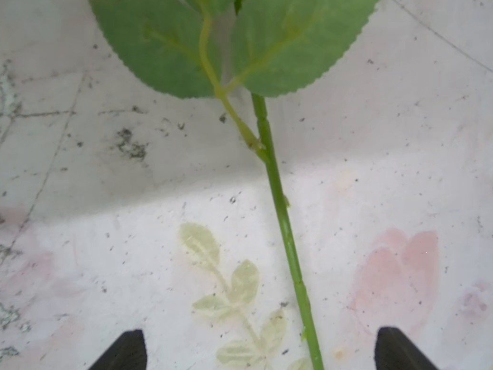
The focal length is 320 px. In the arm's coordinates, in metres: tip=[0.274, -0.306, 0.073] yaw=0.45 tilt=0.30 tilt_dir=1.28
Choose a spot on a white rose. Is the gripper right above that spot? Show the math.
White rose: at (287, 235)
Where the gripper would land: (234, 248)
Gap right in the picture ≈ 0.026 m
Gap up in the picture ≈ 0.005 m
Picture right, in the arm's axes = (cos(yaw), sin(yaw)) = (cos(0.45), sin(0.45)) = (0.900, 0.435)
Picture up, in the arm's axes = (-sin(yaw), cos(yaw)) = (-0.435, 0.900)
Move = gap right × picture right + gap up × picture up = 0.026 × (0.900, 0.435) + 0.005 × (-0.435, 0.900) = (0.021, 0.016) m
Goal = tip + move = (0.274, -0.306) + (0.021, 0.016) = (0.295, -0.290) m
Length of the move = √(0.021² + 0.016²) = 0.026 m
Lined up (within 0.02 m)? 0.026 ≥ 0.02, so no
